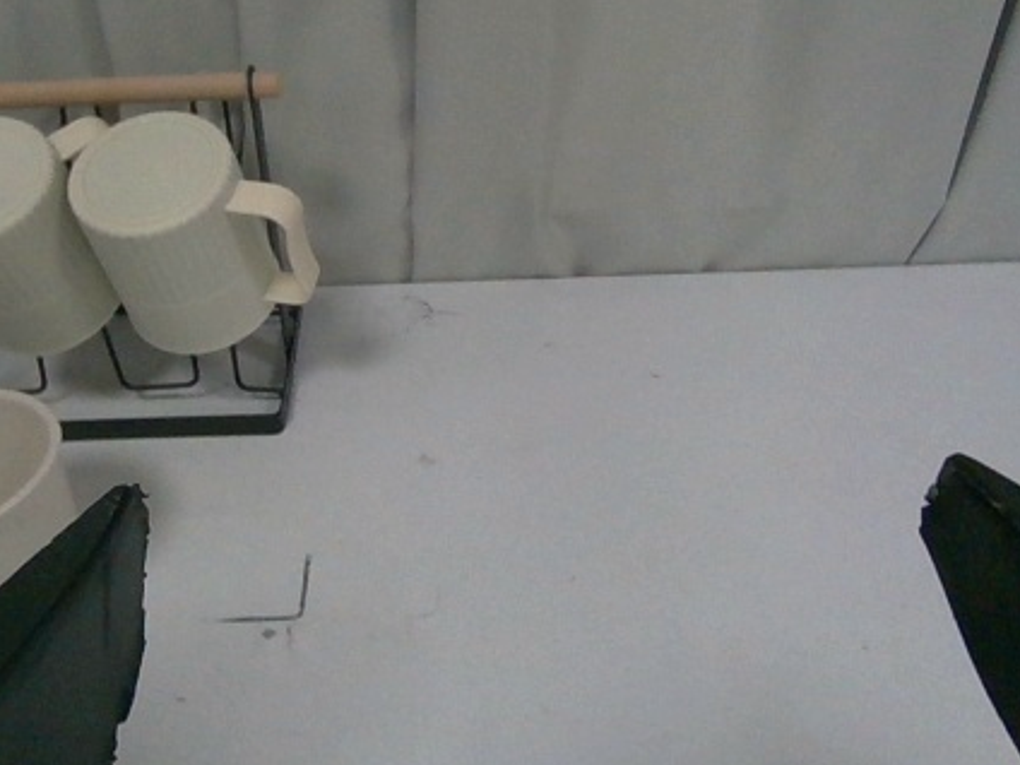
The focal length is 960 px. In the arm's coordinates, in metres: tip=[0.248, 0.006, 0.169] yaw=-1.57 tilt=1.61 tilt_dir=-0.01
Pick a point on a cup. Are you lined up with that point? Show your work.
Cup: pixel (169, 215)
Where the gripper would land if it went straight down: below the picture
Offset right in the picture ≈ -0.118 m
Offset up in the picture ≈ 0.298 m
Picture right, in the arm's axes = (cos(yaw), sin(yaw)) = (cos(-1.57), sin(-1.57)) = (0.001, -1.000)
Picture up, in the arm's axes = (-sin(yaw), cos(yaw)) = (1.000, 0.001)
Move = offset right × picture right + offset up × picture up = -0.118 × (0.001, -1.000) + 0.298 × (1.000, 0.001) = (0.298, 0.118) m
New position = tip + move = (0.248, 0.006) + (0.298, 0.118) = (0.546, 0.124) m
Length of the move = √(0.298² + 0.118²) = 0.321 m
Lined up (within 0.02 m)? 0.321 ≥ 0.02, so no
